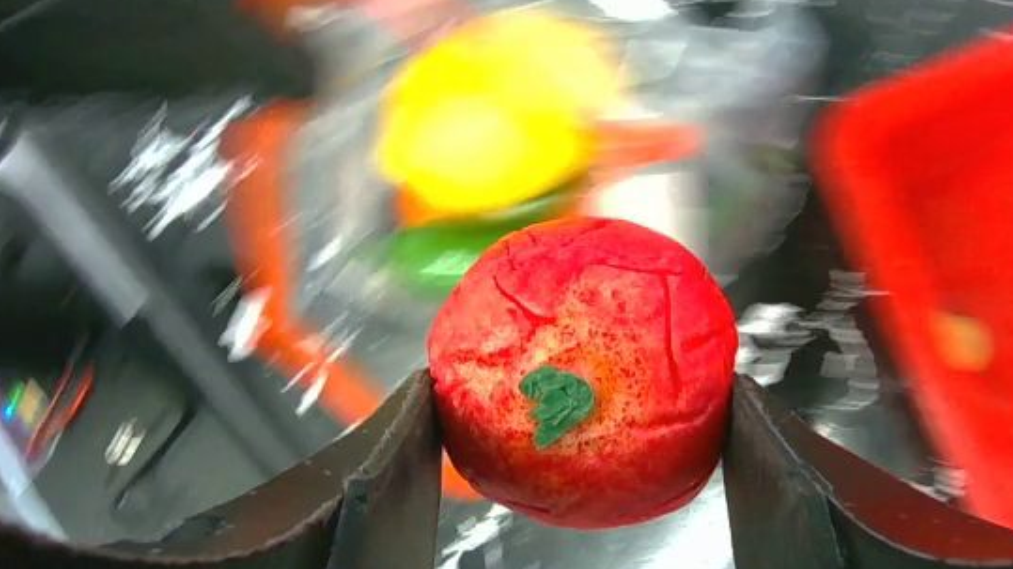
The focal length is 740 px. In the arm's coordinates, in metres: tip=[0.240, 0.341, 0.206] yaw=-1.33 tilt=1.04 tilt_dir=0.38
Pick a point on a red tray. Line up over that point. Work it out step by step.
Red tray: pixel (1008, 179)
Going straight down, the gripper lands at: (587, 391)
Gap right in the image ≈ 0.135 m
Gap up in the image ≈ 0.088 m
Image right, in the arm's axes = (cos(yaw), sin(yaw)) = (cos(-1.33), sin(-1.33)) = (0.238, -0.971)
Image up, in the arm's axes = (-sin(yaw), cos(yaw)) = (0.971, 0.238)
Move = gap right × image right + gap up × image up = 0.135 × (0.238, -0.971) + 0.088 × (0.971, 0.238) = (0.118, -0.110) m
Goal = tip + move = (0.240, 0.341) + (0.118, -0.110) = (0.358, 0.231) m
Distance to move = √(0.118² + (-0.110)²) = 0.161 m
Lined up before the move (within 0.02 m)? 0.161 ≥ 0.02, so no
